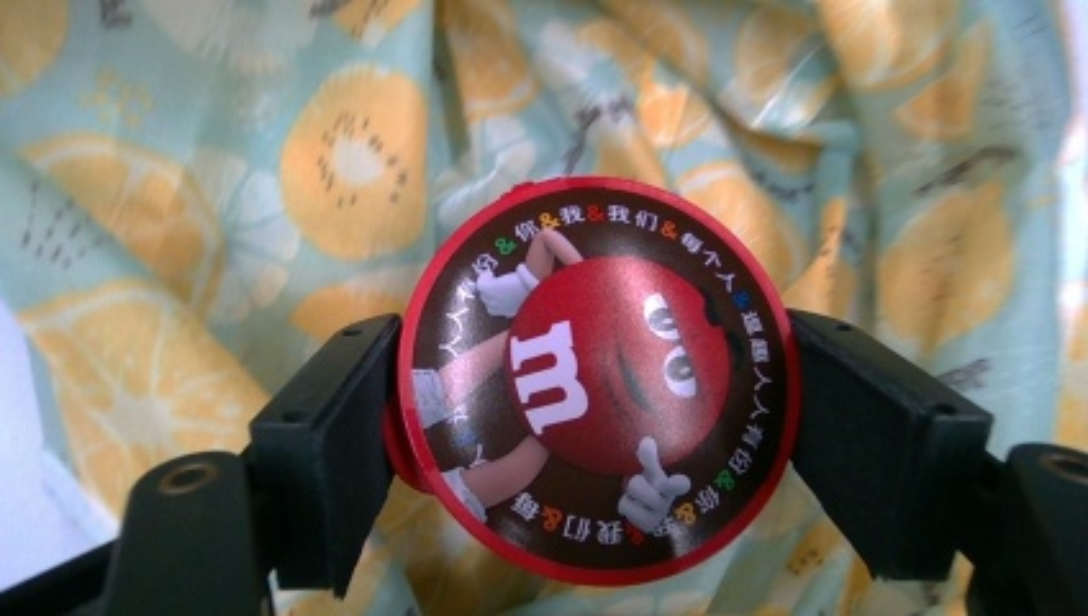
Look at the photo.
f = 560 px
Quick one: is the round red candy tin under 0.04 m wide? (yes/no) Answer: no
